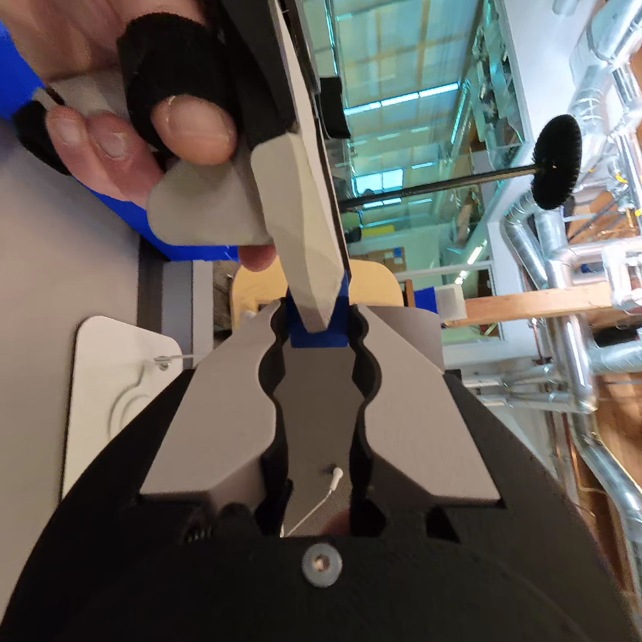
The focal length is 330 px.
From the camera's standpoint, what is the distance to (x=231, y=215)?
10.5cm

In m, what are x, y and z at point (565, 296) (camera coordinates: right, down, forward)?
(1.802, -0.170, 2.474)

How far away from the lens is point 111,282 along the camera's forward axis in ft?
1.213

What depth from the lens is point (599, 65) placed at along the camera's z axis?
256.4cm

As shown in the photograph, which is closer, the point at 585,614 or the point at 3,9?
the point at 585,614

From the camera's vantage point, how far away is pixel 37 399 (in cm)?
27.3

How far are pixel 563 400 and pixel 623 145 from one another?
195.0 centimetres

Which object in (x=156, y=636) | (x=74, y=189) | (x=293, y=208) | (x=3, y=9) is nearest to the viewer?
(x=156, y=636)

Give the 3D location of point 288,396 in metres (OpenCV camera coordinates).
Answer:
(-0.034, 0.075, 0.324)

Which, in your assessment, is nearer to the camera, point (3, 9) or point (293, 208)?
point (293, 208)

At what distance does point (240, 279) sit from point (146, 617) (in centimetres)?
29.5

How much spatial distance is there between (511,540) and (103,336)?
1.281 feet

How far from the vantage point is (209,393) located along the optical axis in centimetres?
8.5

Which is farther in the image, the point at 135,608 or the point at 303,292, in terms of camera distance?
the point at 303,292

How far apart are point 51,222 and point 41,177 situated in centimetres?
4.1

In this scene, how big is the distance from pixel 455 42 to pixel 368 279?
635.8 centimetres

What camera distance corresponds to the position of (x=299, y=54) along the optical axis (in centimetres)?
12.7

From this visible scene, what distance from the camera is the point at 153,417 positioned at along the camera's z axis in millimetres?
77

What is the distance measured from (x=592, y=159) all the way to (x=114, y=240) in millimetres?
3368

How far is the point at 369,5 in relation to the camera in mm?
4495

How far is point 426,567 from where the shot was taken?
48 mm

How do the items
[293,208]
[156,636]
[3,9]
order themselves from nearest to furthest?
[156,636] → [293,208] → [3,9]

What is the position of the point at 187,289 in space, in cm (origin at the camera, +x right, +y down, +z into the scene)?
(-21.1, -4.7, 51.8)
